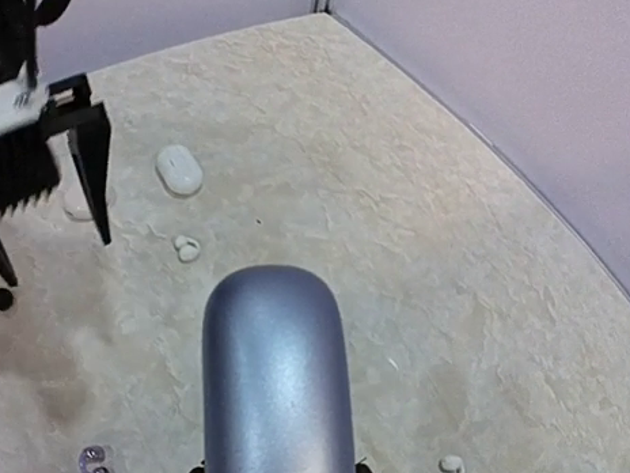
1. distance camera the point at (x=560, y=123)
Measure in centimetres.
approximately 51.3 cm
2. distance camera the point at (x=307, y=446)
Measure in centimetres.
approximately 6.8 cm
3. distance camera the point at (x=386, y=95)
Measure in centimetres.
approximately 62.7 cm
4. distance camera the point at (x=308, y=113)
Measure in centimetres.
approximately 57.8 cm
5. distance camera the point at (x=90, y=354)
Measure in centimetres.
approximately 35.5 cm
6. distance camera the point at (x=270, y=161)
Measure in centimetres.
approximately 51.7 cm
